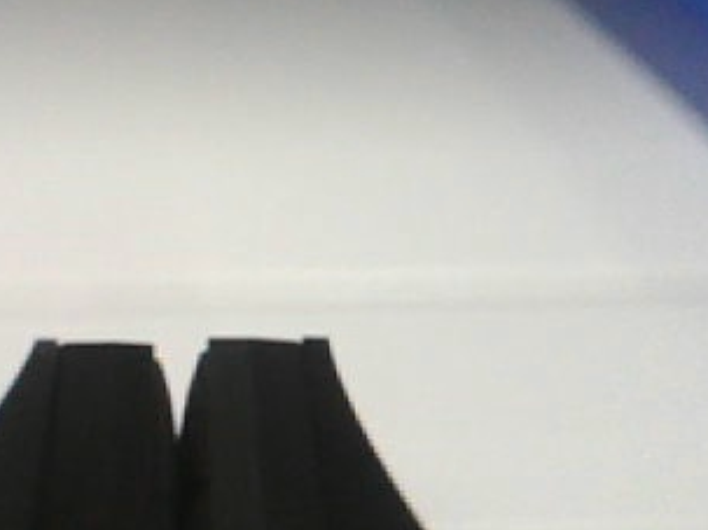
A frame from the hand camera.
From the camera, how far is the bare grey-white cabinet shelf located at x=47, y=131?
10.1 inches.
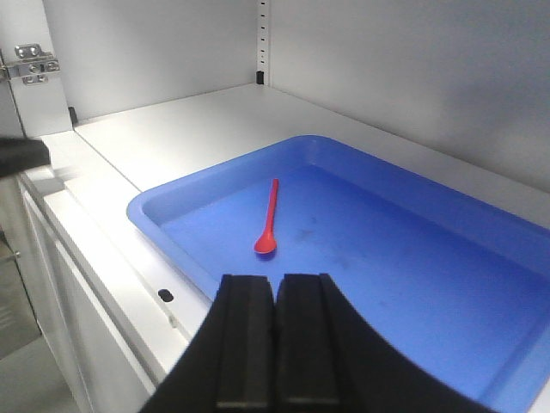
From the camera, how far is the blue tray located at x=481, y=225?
15.4 inches.
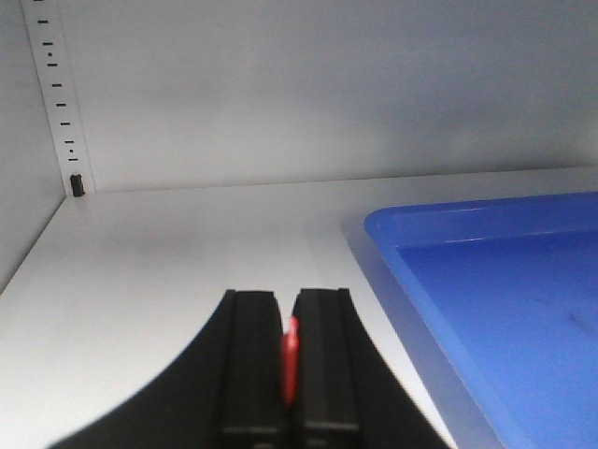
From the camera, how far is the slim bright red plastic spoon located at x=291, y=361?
3.4 inches.
